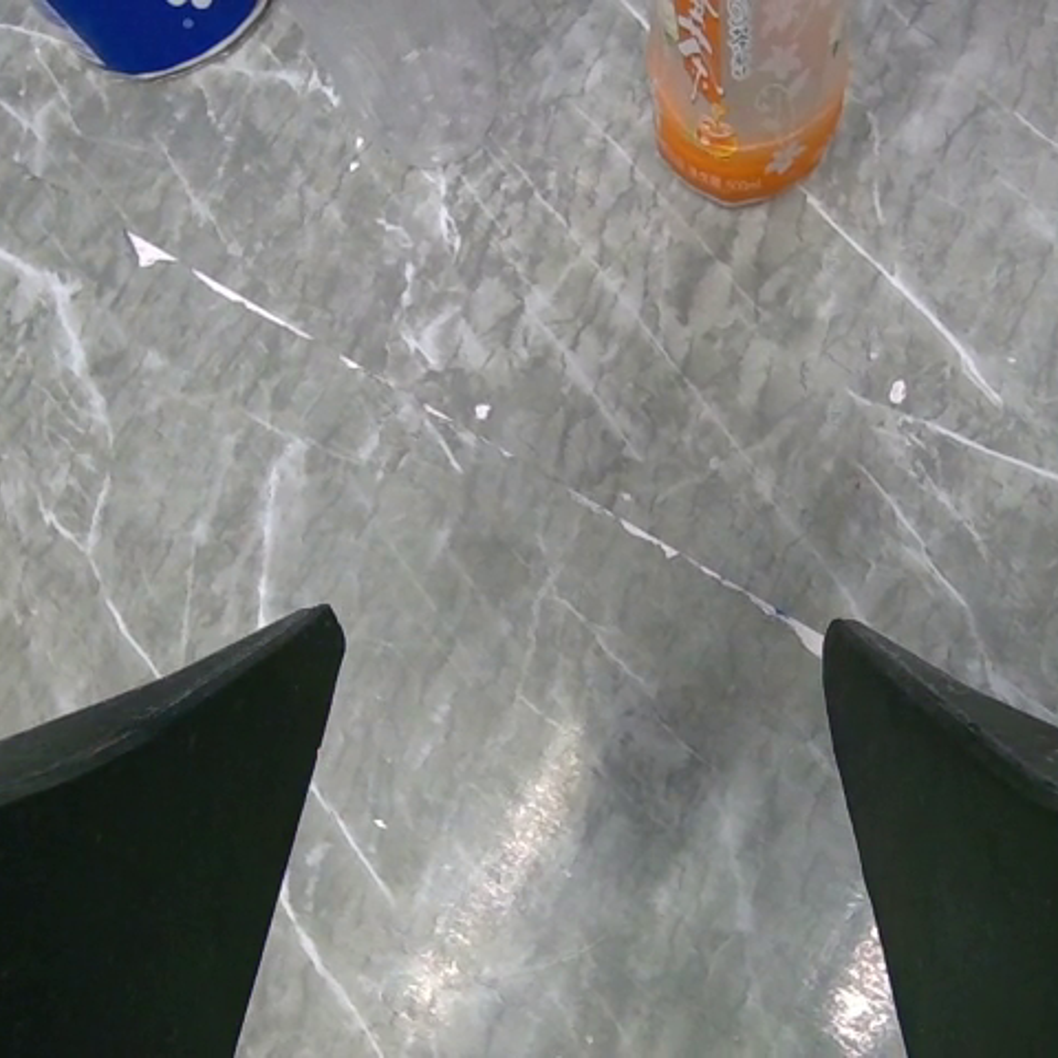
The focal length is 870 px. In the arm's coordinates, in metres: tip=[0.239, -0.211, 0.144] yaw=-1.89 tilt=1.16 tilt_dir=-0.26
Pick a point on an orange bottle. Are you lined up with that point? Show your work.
Orange bottle: pixel (750, 76)
Spot straight below the gripper: (656, 703)
Offset right in the picture ≈ 0.035 m
Offset up in the picture ≈ 0.171 m
Picture right, in the arm's axes = (cos(yaw), sin(yaw)) = (cos(-1.89), sin(-1.89)) = (-0.314, -0.949)
Picture up, in the arm's axes = (-sin(yaw), cos(yaw)) = (0.949, -0.314)
Move = offset right × picture right + offset up × picture up = 0.035 × (-0.314, -0.949) + 0.171 × (0.949, -0.314) = (0.151, -0.087) m
Goal = tip + move = (0.239, -0.211) + (0.151, -0.087) = (0.390, -0.298) m
Distance to move = √(0.151² + (-0.087)²) = 0.174 m
Lined up (within 0.02 m)? 0.174 ≥ 0.02, so no
